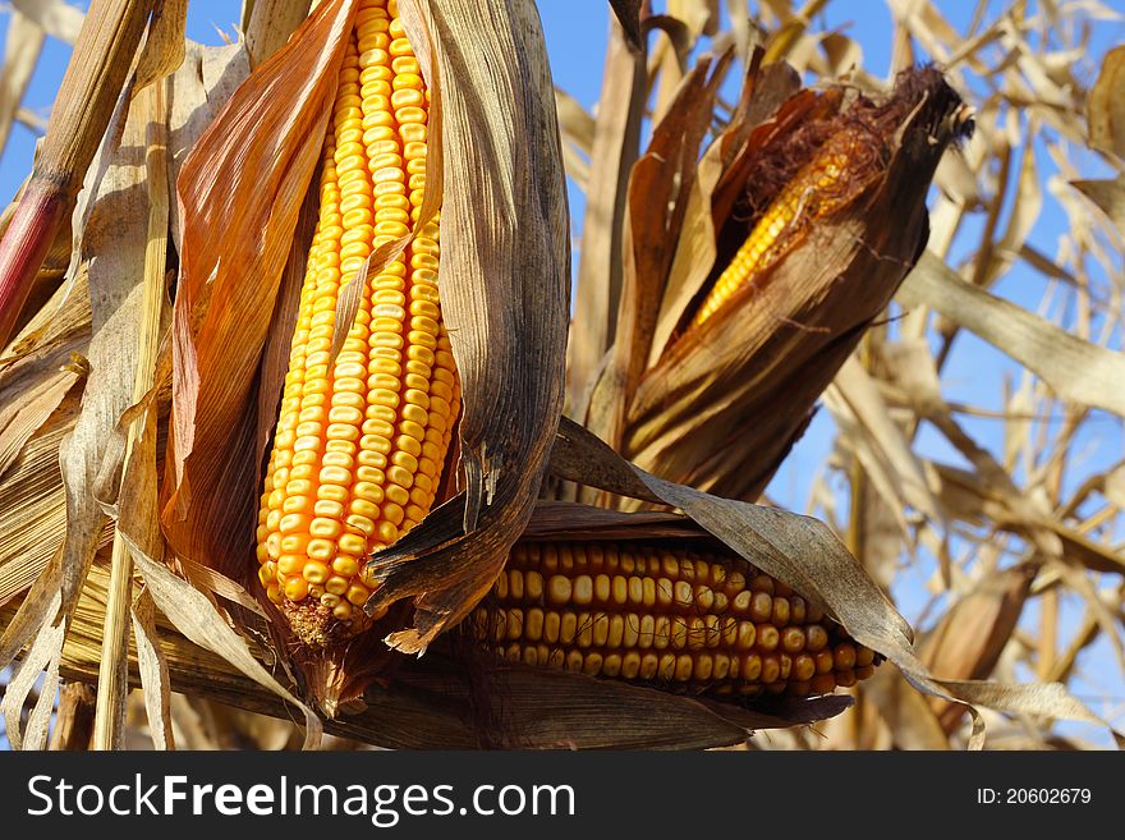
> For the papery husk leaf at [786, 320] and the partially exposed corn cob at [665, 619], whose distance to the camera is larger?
papery husk leaf
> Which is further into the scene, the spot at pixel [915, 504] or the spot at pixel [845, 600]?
spot at pixel [915, 504]
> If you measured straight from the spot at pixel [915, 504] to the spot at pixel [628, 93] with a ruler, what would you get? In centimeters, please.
25
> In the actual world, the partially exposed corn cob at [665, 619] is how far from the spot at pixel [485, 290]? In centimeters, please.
12
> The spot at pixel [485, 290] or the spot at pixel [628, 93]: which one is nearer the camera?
spot at pixel [485, 290]
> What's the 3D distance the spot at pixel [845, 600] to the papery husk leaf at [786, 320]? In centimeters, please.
15
